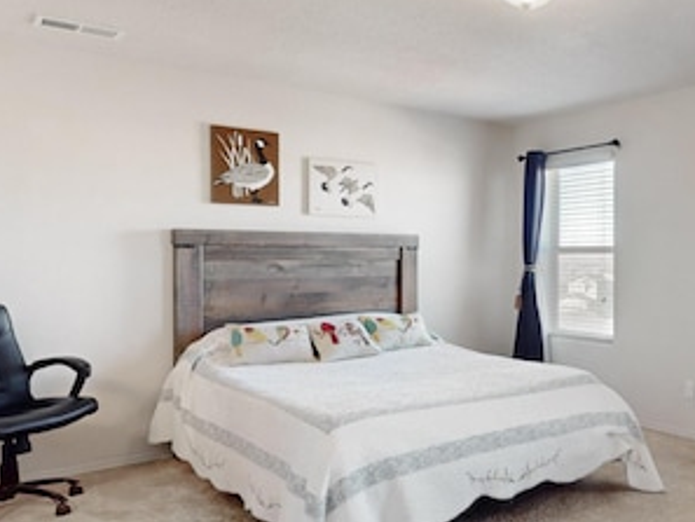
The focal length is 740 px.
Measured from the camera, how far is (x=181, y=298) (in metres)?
4.70

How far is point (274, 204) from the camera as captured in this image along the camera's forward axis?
5.06 metres

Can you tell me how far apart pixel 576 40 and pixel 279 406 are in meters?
2.35

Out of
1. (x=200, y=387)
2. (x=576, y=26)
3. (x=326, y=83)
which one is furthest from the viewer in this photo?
(x=326, y=83)

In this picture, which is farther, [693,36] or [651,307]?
[651,307]

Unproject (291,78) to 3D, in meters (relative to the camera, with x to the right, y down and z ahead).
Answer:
(-0.33, -1.17, 4.87)

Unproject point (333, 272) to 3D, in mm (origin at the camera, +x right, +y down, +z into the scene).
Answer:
(-71, 79, 5202)

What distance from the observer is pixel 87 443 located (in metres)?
4.52

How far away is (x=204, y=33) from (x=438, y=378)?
2145mm

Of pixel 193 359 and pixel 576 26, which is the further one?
pixel 193 359

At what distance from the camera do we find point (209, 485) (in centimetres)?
413

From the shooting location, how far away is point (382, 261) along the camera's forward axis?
5.39m

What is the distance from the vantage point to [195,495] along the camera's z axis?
3982mm

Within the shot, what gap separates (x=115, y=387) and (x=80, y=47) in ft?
6.29

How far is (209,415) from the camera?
3.92 m

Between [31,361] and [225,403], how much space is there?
1.25 metres

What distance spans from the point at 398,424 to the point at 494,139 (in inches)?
139

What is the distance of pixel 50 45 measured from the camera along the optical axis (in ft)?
14.4

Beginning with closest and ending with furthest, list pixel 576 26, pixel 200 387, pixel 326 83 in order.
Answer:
1. pixel 576 26
2. pixel 200 387
3. pixel 326 83

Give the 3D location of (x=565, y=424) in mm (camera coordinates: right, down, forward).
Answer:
(1044, 788, 3414)

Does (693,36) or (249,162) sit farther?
(249,162)

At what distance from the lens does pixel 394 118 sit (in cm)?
553

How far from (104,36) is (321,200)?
169 cm
